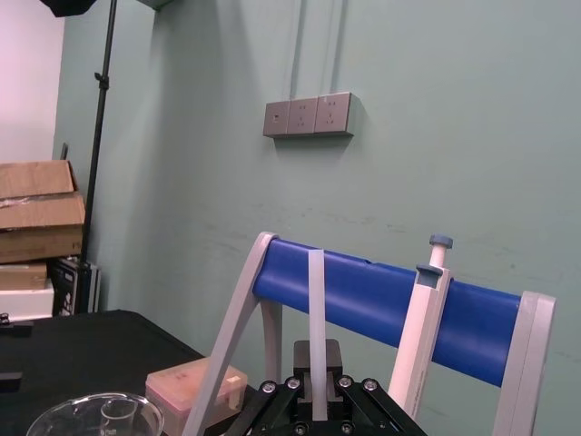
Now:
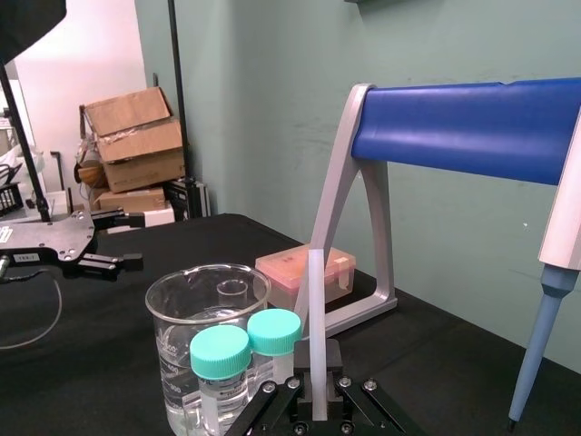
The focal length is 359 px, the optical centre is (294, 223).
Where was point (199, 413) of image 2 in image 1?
out of view
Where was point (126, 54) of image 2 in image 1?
[37, 119]
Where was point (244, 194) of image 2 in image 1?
[141, 284]
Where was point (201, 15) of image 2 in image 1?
[129, 107]
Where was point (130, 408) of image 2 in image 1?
out of view
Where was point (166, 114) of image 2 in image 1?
[70, 189]
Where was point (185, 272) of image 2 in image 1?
[73, 402]
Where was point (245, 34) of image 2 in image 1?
[170, 134]
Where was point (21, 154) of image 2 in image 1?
out of view
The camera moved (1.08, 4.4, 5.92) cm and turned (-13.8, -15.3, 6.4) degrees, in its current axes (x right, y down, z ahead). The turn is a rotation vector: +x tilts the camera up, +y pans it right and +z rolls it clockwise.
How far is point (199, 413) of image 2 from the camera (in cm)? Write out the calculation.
Match in image 1: out of view, so can't triangulate
Estimated depth ≈ 23.8 cm
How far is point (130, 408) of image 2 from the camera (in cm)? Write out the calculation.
Match in image 1: out of view, so can't triangulate
Estimated depth ≈ 31.2 cm
